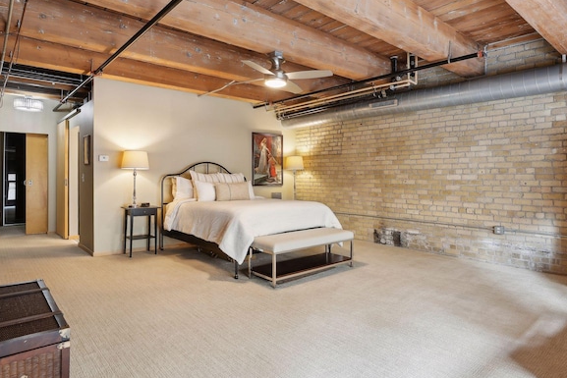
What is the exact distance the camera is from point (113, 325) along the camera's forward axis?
300 centimetres

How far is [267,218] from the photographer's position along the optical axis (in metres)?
4.65

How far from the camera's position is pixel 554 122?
443 cm

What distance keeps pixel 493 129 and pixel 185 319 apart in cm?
478

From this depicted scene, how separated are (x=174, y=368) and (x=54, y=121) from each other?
7.65 metres

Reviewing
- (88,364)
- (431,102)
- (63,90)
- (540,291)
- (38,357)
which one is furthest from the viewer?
(63,90)

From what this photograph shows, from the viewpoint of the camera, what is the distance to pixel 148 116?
6.08 meters

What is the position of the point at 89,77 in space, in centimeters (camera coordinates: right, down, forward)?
(-294, -170, 532)

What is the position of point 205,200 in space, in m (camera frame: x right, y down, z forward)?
(-1.31, 0.20, 5.92)

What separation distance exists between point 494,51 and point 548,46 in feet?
2.12

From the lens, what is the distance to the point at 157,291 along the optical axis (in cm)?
389

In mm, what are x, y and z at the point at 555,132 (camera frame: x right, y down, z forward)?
(3531, -740, 4430)

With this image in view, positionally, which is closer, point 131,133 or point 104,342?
point 104,342

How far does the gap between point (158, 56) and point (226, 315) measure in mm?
3255

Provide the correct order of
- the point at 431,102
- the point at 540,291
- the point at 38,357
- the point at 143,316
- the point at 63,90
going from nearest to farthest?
the point at 38,357 < the point at 143,316 < the point at 540,291 < the point at 431,102 < the point at 63,90

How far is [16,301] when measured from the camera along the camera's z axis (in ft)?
5.38

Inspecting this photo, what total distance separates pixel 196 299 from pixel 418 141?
4365mm

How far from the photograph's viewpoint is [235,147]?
7.23 metres

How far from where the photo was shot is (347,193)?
23.4 feet

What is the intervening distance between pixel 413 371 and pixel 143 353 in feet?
6.05

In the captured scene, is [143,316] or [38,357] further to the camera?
[143,316]

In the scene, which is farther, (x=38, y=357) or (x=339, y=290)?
(x=339, y=290)

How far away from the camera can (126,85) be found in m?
5.81
